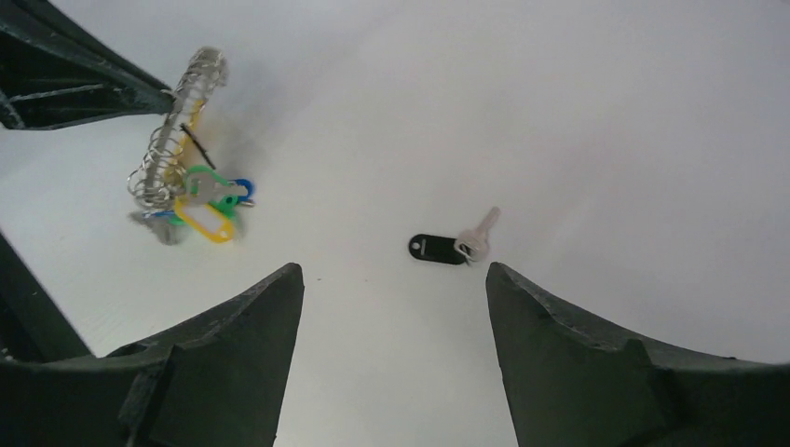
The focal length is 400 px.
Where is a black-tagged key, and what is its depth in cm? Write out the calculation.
Pixel: (431, 249)
Edge pixels: (409, 245), (456, 252)
Span in the image = √((456 - 409)² + (252 - 245)²) = 48 px
Actual span ≈ 3.8 cm
Depth = focal length × actual span / span in the image = 400 × 3.8 / 48 = 31.7 cm
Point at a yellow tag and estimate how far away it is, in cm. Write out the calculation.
Pixel: (201, 216)
Edge pixels: (176, 199), (232, 237)
Span in the image = √((232 - 176)² + (237 - 199)²) = 68 px
Actual span ≈ 5.1 cm
Depth = focal length × actual span / span in the image = 400 × 5.1 / 68 = 30.0 cm
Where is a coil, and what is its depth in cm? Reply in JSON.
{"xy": [155, 182], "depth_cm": 28.5}
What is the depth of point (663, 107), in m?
0.370
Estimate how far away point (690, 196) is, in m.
0.334
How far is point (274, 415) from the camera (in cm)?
11.4
